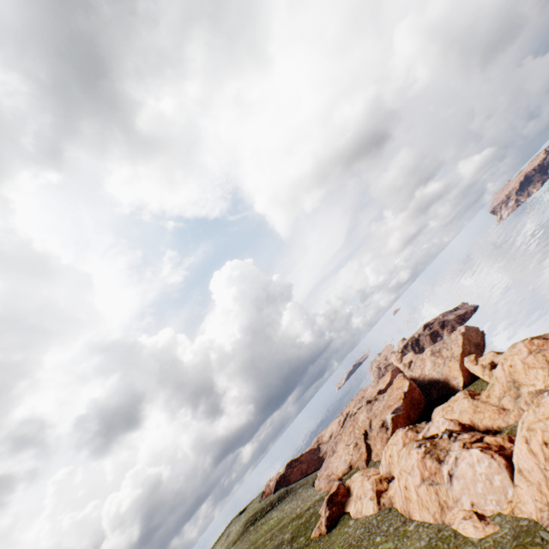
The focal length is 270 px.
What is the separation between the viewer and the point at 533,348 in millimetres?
44250

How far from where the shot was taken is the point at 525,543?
19969 mm

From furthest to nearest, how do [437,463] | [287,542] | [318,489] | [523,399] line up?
[318,489] > [287,542] > [523,399] > [437,463]

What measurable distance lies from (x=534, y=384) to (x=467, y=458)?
2240 cm

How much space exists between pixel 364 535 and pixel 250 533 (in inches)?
1882

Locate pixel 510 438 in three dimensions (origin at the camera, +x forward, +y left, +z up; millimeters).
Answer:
(29703, -25573, -17775)

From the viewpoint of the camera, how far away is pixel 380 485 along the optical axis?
1698 inches

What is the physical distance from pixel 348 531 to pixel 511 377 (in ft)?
115

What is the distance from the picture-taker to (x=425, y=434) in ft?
148

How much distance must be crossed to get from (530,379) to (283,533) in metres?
52.6

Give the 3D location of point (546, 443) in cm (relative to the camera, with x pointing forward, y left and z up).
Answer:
(2283, -2265, -1409)

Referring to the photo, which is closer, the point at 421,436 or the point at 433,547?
the point at 433,547

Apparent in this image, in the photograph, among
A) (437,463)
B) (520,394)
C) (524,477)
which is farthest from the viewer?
(520,394)

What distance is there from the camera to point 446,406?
183 feet

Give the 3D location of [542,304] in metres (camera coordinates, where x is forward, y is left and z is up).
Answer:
(71.25, -69.58, -7.90)

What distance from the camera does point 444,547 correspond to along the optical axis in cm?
2497

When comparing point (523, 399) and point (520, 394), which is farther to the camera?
point (520, 394)

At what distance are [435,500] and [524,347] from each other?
3075cm

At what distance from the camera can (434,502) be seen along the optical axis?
30.6m

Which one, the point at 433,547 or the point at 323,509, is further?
the point at 323,509

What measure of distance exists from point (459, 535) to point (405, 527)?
8.67 meters

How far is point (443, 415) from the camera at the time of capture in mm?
53781

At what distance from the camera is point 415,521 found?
32031 millimetres
